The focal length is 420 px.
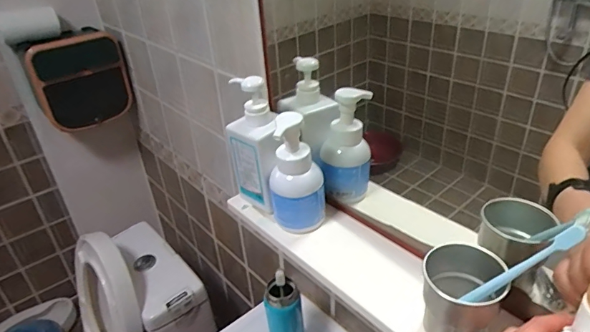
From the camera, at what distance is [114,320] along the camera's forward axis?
106.2 cm

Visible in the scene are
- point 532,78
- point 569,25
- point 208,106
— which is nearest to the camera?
point 208,106

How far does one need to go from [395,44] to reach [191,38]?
2149mm

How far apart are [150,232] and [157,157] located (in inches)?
8.55

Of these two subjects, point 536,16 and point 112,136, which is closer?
point 112,136

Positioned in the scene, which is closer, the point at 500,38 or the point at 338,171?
the point at 338,171

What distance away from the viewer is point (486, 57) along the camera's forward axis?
2.36 m

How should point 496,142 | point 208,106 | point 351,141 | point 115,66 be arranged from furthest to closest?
point 496,142, point 115,66, point 208,106, point 351,141

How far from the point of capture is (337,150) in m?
0.61

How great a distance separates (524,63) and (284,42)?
1.25 metres

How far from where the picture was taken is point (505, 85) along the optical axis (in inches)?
91.31

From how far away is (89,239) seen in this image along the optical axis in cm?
106.7

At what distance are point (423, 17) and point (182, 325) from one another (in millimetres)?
2212

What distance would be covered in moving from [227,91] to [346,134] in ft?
1.00

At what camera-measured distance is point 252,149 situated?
0.58m

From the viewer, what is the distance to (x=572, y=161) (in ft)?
2.15

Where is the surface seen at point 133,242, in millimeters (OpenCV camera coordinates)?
(-450, 212, 1181)

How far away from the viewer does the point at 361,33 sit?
9.200 feet

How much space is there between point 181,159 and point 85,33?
404mm

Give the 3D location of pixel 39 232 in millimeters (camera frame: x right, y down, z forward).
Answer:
(-1090, 285, 1806)

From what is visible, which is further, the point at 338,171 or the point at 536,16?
the point at 536,16

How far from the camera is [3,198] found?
166.7 centimetres

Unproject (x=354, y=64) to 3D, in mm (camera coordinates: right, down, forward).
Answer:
(401, -693, 2880)
